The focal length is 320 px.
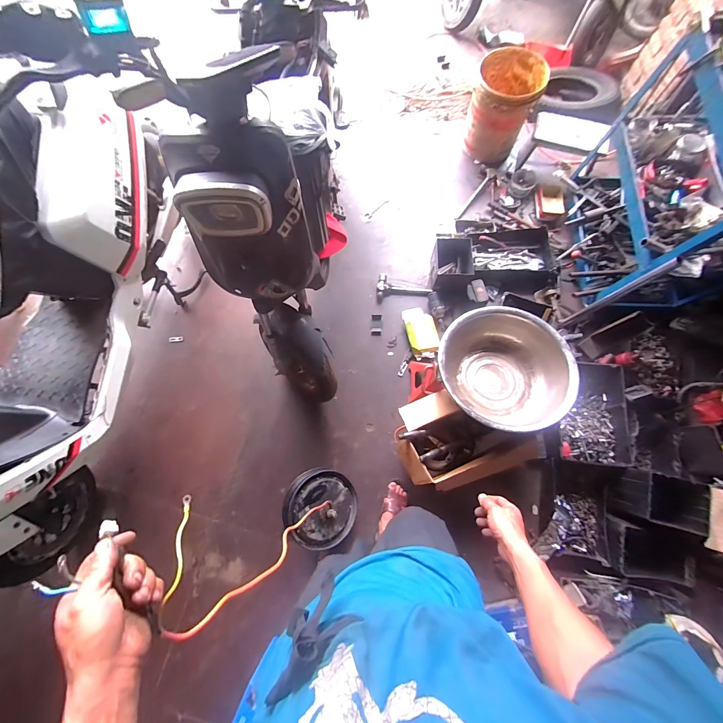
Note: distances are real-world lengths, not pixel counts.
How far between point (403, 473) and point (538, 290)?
98.2cm

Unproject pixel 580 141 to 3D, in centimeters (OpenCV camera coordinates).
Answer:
(91.7, -92.2, 135.0)

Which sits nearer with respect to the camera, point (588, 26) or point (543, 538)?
point (543, 538)

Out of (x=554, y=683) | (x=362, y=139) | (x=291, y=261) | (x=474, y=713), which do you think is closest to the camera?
(x=474, y=713)

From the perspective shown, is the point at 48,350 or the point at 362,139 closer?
the point at 48,350

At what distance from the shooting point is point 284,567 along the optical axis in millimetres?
1218

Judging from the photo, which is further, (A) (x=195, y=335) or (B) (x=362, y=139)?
(B) (x=362, y=139)

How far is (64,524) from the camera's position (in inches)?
46.49

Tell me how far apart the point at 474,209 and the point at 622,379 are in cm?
102.2

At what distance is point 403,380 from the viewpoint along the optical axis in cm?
140.3

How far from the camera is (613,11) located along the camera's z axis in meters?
1.659

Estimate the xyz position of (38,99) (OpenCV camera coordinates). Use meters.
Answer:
(-0.891, -0.721, 0.888)

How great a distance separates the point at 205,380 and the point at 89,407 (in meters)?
0.492

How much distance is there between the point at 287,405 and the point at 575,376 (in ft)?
3.651

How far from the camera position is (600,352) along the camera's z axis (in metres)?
1.384

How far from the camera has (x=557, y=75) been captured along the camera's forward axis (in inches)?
71.04

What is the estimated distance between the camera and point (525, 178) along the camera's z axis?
1610mm

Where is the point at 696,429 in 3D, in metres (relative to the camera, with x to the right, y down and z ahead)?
(1.113, 0.224, 1.069)

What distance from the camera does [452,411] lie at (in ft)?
4.042

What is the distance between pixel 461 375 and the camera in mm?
1198

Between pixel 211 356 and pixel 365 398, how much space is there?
0.793 meters

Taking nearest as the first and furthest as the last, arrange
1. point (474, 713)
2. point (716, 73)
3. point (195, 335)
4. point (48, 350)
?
point (474, 713)
point (716, 73)
point (48, 350)
point (195, 335)

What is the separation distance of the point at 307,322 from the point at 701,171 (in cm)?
147.8
